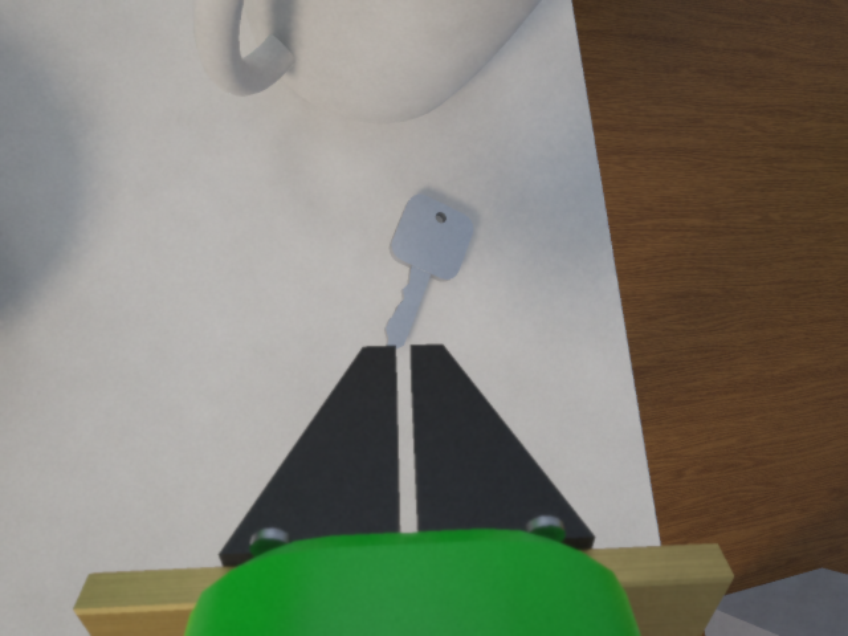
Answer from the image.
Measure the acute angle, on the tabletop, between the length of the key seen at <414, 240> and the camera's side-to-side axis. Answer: approx. 69 deg
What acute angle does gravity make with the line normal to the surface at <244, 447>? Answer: approx. 0 deg
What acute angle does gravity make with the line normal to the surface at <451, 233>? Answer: approx. 0 deg
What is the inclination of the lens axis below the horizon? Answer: approx. 70 deg
